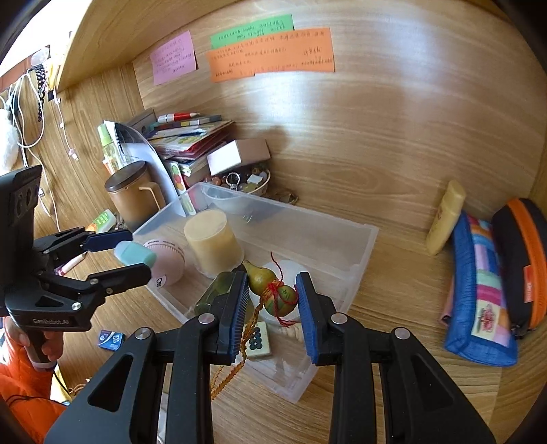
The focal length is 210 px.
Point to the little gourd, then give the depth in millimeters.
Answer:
(274, 290), 111 millimeters

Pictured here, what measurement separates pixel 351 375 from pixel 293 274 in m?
0.161

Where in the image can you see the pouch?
(481, 290)

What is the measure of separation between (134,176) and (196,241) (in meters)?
0.189

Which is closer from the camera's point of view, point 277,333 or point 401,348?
point 401,348

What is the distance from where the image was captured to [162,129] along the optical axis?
34.2 cm

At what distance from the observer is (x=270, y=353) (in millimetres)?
169

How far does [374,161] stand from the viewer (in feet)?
0.829

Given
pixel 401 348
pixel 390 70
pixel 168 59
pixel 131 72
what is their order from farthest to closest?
pixel 131 72, pixel 168 59, pixel 390 70, pixel 401 348

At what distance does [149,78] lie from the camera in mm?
337

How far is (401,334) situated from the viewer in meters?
0.062

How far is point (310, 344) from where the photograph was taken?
0.231 ft

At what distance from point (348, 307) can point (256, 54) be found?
0.326 metres

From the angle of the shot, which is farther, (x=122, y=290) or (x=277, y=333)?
(x=277, y=333)

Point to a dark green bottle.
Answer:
[213,295]

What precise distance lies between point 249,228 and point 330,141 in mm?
171

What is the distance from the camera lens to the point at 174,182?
329 millimetres

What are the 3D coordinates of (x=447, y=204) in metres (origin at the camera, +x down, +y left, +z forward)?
(-0.027, -0.211, 0.186)

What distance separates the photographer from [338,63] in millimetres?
191

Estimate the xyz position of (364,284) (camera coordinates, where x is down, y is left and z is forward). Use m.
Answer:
(0.067, -0.111, 0.224)
